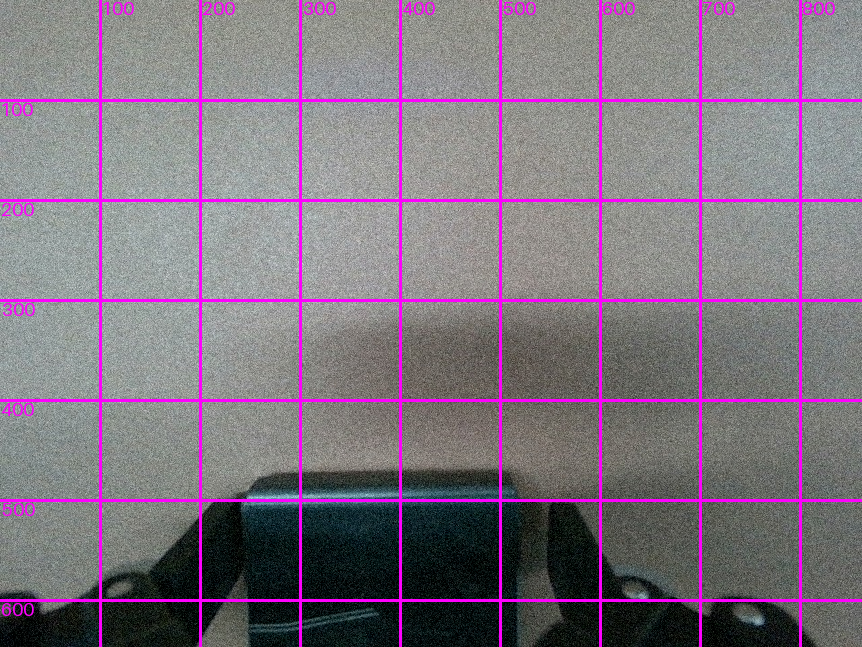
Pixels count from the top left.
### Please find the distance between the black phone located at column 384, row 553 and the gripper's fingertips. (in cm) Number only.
3.3

